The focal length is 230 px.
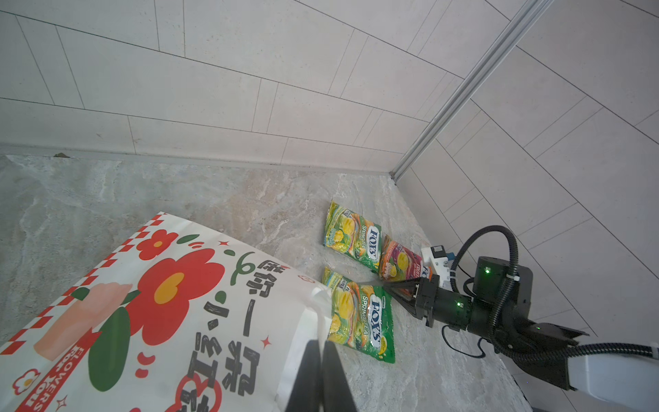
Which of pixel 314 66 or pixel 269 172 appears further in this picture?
pixel 269 172

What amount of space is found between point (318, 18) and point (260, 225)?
389 millimetres

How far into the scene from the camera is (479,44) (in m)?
0.575

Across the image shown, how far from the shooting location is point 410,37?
0.507 m

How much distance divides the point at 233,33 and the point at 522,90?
2.206ft

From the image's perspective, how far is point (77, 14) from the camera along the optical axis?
0.323 m

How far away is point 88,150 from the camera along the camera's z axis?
0.461 meters

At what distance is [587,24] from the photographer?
47.7 centimetres

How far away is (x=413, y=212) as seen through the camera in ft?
2.750

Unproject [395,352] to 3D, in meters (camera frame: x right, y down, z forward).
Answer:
(0.156, 0.252, 0.464)

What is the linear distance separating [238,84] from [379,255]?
0.481 meters

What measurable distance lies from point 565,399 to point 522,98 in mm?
667

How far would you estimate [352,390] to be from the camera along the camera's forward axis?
39.3 centimetres

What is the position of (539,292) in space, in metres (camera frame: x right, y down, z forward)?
(0.541, 0.167, 0.561)

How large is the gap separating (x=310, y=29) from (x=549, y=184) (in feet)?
2.034

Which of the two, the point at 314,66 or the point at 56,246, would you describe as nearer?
the point at 56,246

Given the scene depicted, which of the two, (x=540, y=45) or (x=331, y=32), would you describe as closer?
(x=331, y=32)

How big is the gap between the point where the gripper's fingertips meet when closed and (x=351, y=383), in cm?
38.0

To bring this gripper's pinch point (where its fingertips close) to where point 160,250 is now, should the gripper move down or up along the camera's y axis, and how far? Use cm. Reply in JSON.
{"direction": "up", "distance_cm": 2.4}

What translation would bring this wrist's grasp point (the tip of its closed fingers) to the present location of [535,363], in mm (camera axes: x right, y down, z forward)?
(310, 139, 231)

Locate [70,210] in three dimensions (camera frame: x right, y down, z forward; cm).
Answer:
(-40.6, -1.4, 37.5)

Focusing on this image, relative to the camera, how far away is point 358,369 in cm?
41.7

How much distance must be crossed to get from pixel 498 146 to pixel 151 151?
0.863 meters

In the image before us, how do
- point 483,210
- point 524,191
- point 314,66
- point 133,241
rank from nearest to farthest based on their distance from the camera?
point 133,241 < point 314,66 < point 524,191 < point 483,210

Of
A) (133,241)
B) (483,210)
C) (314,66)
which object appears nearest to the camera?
(133,241)

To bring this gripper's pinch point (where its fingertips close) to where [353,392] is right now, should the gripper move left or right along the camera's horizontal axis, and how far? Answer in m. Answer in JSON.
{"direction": "right", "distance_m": 0.060}

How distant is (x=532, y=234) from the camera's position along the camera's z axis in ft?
1.852
